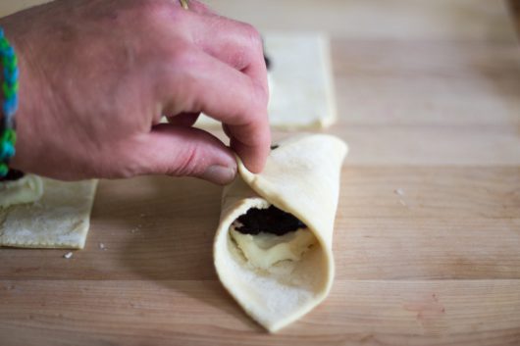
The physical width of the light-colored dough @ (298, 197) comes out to 0.06 m.
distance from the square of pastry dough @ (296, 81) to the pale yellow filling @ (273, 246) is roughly 0.16 m
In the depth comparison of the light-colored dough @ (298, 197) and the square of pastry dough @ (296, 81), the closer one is the light-colored dough.
